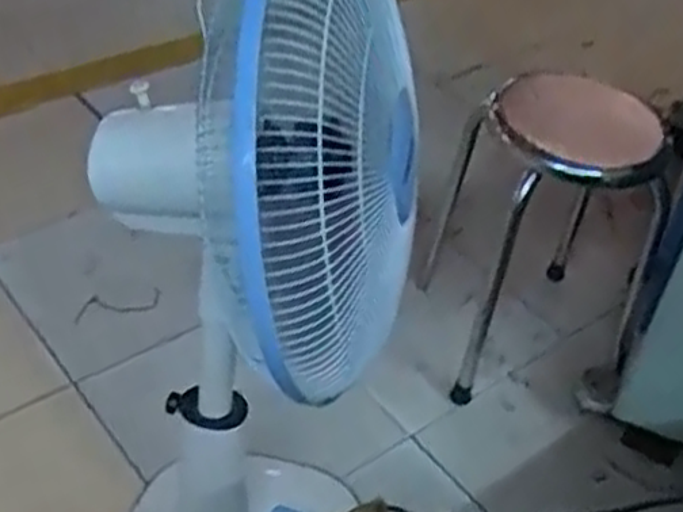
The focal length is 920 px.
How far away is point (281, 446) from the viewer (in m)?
1.425

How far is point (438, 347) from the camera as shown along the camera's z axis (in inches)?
68.22

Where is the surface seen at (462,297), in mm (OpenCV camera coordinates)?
(226, 77, 1725)

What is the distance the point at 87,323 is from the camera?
5.400 feet

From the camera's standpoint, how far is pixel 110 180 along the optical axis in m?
0.836

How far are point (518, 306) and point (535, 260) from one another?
0.623 feet

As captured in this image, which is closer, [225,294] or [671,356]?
[225,294]

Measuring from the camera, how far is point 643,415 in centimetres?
139.4

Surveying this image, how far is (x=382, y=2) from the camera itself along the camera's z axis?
750mm

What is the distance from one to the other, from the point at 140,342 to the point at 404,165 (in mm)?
953

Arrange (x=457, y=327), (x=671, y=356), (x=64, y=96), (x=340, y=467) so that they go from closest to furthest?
(x=671, y=356) < (x=340, y=467) < (x=457, y=327) < (x=64, y=96)

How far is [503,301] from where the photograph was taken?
64.54 inches

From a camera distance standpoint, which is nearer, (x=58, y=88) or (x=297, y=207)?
(x=297, y=207)

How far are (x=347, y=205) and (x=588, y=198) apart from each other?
1.141 metres

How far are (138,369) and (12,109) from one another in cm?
77.3

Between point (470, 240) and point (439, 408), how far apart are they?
31.2cm

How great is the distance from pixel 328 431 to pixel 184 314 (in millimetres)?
369

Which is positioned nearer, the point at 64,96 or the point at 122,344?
the point at 122,344

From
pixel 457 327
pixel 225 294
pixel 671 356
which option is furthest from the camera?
pixel 457 327

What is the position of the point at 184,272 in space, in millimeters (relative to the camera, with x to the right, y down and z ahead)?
(-289, 31, 1703)

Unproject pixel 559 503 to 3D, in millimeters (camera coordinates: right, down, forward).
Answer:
(361, 411, 1539)

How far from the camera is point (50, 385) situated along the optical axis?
5.117 feet

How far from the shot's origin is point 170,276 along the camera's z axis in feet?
5.627
